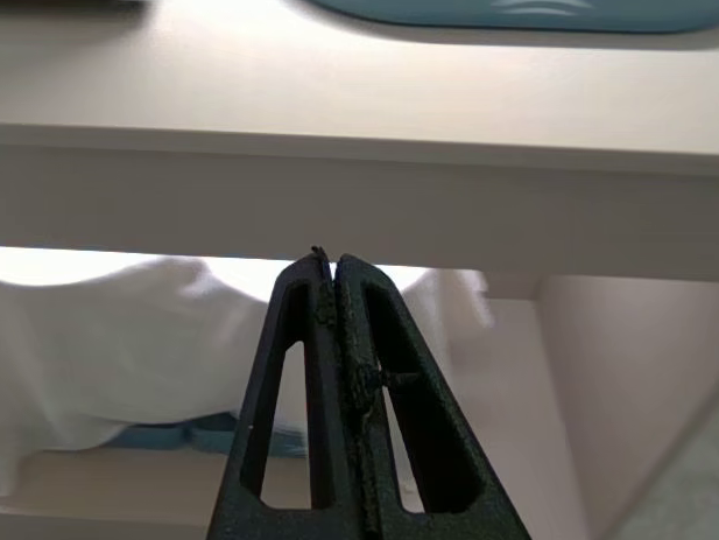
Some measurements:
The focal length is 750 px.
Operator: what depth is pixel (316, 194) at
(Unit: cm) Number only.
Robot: 43.9
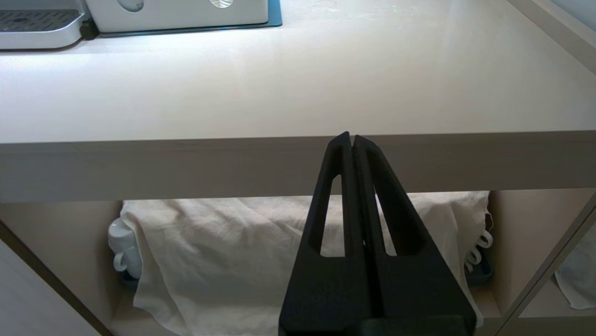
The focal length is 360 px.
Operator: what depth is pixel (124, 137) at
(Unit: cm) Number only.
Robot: 40.1
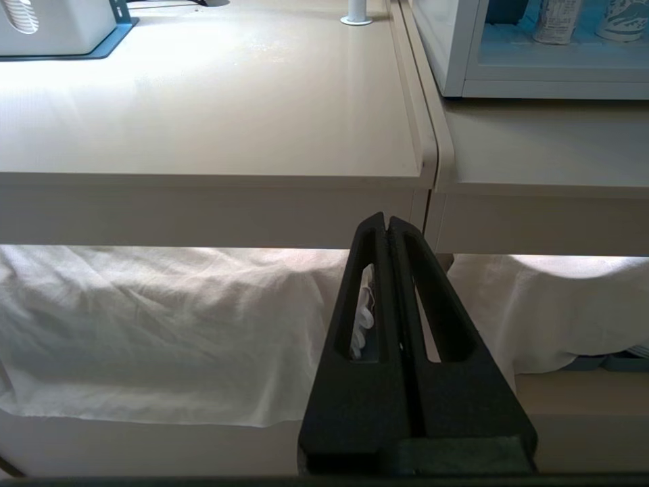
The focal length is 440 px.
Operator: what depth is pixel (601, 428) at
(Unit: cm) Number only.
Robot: 78.4
